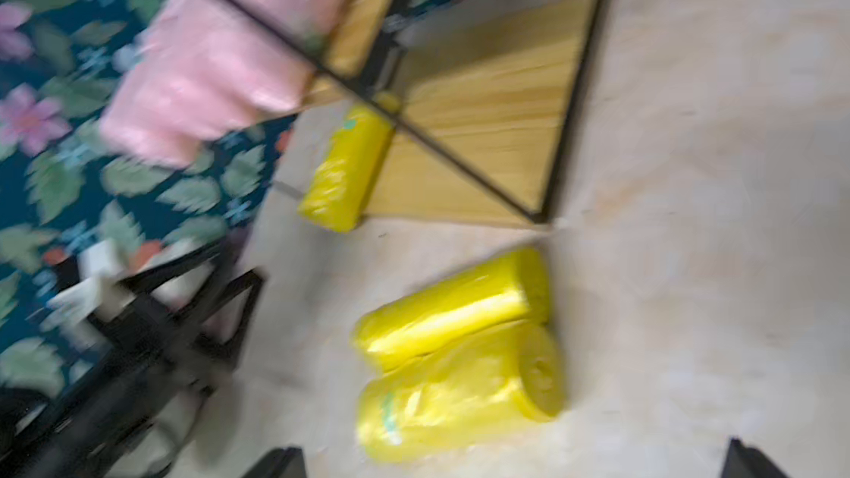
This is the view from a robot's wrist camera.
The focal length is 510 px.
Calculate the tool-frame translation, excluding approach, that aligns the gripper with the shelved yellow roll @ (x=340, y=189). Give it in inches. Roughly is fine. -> 6 to the left and 5 down
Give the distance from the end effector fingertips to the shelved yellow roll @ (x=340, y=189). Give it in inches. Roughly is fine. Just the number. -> 17
